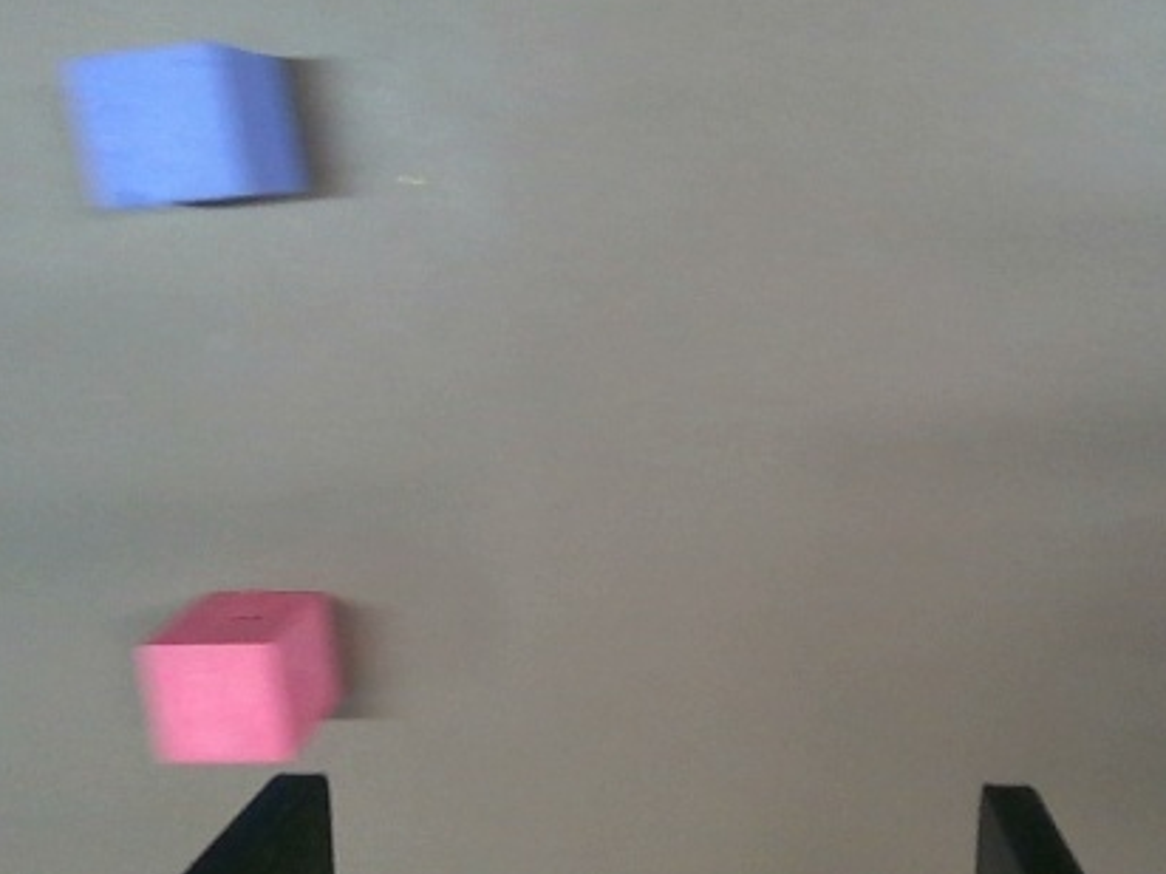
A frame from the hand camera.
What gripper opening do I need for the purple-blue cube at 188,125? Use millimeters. Around 61mm, I'd say.
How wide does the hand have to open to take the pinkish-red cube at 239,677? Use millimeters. I'd estimate 93mm.
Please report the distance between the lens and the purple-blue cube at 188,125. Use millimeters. Looks like 431mm.
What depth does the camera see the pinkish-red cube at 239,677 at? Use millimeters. It's roughly 490mm from the lens.
